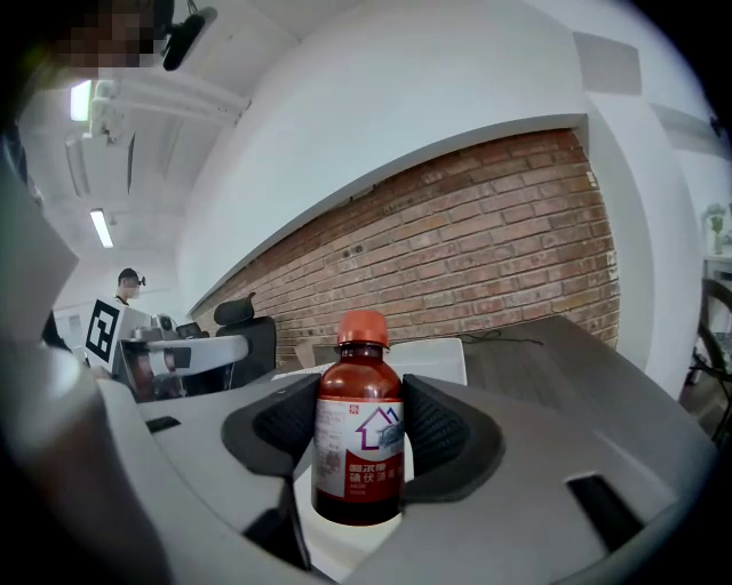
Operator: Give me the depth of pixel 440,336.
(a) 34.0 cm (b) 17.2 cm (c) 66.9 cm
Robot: (c)
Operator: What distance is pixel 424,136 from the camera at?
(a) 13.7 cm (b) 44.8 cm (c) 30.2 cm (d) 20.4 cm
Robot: (b)
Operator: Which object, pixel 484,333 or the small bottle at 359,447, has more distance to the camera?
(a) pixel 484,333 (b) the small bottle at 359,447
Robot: (a)
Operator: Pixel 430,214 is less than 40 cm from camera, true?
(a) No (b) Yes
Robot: (a)
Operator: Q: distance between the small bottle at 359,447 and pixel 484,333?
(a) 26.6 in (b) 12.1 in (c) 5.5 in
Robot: (a)
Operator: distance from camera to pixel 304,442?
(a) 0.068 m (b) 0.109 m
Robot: (a)
